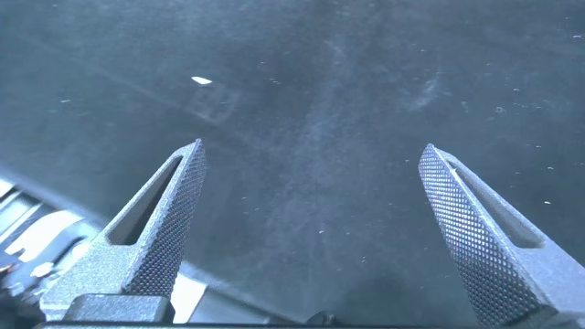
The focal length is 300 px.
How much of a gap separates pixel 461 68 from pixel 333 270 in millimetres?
253

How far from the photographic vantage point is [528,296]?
70 mm

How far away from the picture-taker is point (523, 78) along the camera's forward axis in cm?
30.8

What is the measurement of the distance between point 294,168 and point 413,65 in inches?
6.78

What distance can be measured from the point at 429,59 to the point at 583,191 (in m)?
0.195

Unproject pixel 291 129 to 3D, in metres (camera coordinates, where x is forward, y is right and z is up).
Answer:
(0.326, 0.001, 0.042)

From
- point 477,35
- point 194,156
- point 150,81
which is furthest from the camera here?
point 150,81

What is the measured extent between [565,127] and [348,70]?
224 millimetres

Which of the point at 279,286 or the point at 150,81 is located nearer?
the point at 279,286

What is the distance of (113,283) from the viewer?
0.069 meters

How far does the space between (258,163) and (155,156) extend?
120 millimetres

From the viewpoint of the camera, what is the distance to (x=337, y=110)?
0.323 meters

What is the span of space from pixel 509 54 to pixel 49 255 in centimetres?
55.1

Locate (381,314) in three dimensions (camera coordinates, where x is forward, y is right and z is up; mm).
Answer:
(282, 87, -141)

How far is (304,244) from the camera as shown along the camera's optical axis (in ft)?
0.991

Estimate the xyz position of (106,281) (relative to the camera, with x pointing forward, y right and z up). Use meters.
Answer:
(0.070, -0.044, -0.027)

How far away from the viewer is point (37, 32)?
38.9cm

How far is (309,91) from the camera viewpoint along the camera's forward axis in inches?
13.03

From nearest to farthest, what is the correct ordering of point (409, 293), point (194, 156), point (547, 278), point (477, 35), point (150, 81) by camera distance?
point (547, 278), point (194, 156), point (409, 293), point (477, 35), point (150, 81)

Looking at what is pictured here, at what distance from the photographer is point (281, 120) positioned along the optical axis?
12.94 inches

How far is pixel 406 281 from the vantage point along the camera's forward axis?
11.21 inches

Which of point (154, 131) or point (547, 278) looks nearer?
point (547, 278)

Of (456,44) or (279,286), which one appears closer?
(279,286)
